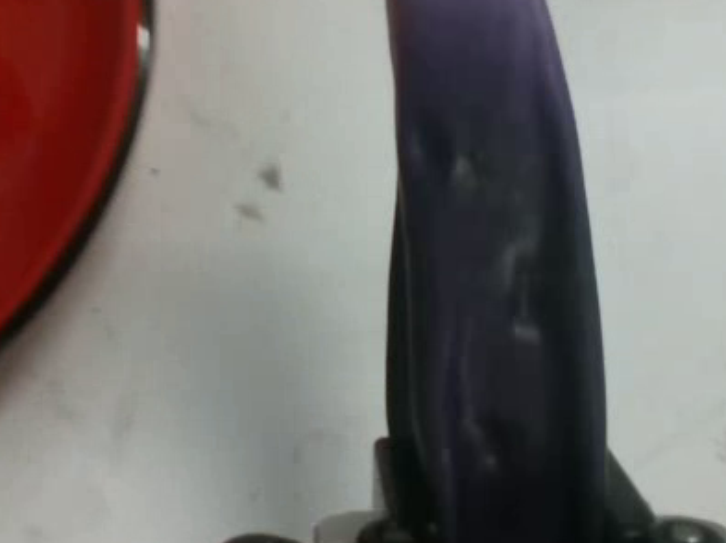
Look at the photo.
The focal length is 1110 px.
How far apart are the eggplant at (492, 322) and the point at (113, 357) in real space, point to point? -> 7.1 inches.
How far apart are the point at (56, 353) and the point at (423, 36) in real space, point to point? -> 7.5 inches.
How far apart are the point at (634, 458) and the point at (460, 196) in real space, point to point? -> 6.8 inches.
How far apart are the point at (575, 54) and the point at (510, 128) in real space, point to point? -> 7.1 inches.
what is distance of the eggplant at (492, 322) to the camera -> 5.8 inches.
How far back from the lens is the point at (575, 54)? -> 12.6 inches.
Along the viewing direction, how far away is the point at (423, 36)? -> 6.0 inches.
